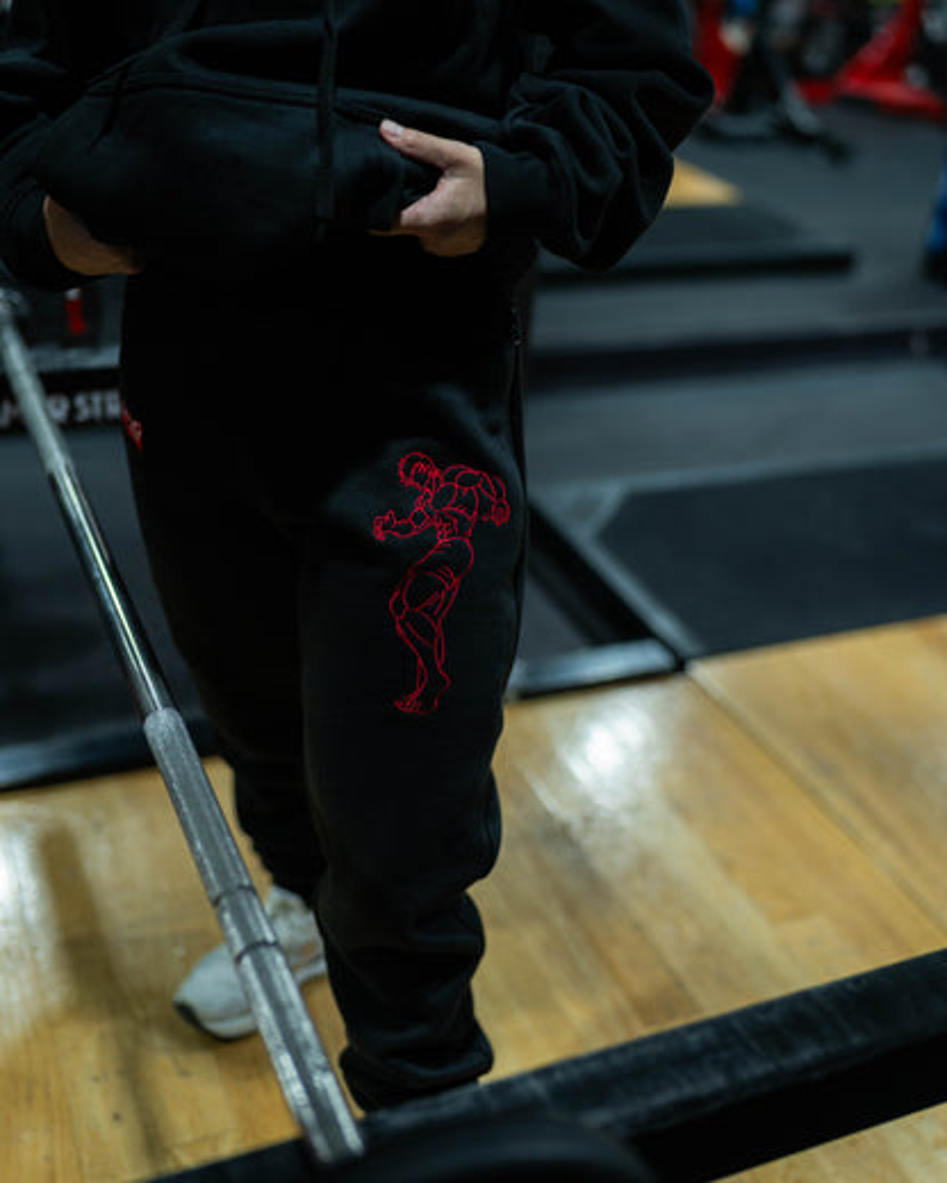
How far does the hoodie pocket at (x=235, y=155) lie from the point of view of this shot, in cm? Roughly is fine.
172 cm.

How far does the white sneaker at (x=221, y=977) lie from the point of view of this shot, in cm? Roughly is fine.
246 cm.

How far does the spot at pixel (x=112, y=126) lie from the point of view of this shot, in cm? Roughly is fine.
179 cm.

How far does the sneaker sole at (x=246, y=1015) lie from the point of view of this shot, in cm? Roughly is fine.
245 cm.

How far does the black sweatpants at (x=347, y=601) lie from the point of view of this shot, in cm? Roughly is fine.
186 cm.

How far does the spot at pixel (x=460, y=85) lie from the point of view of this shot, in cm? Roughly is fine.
181 cm.

